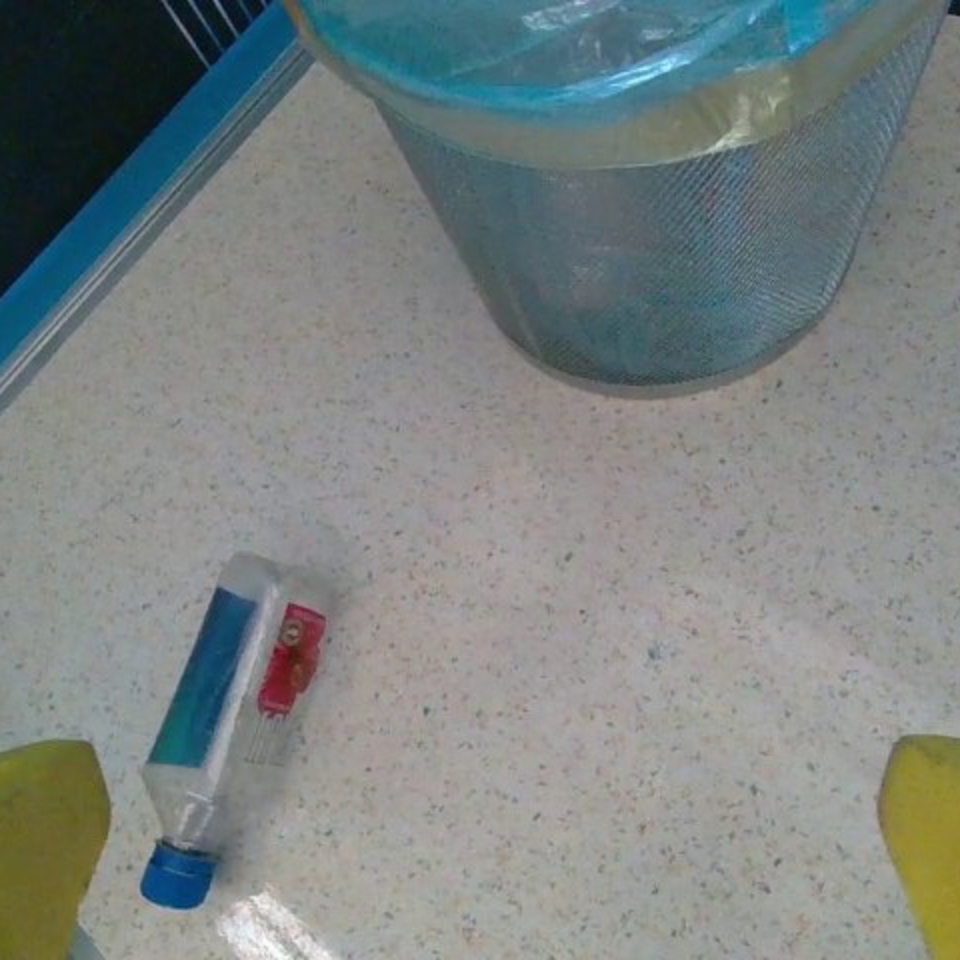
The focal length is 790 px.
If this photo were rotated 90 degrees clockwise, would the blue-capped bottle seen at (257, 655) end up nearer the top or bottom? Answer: Top
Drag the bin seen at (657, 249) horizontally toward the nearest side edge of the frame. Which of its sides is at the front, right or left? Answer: Right
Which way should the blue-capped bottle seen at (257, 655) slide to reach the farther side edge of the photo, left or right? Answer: Right
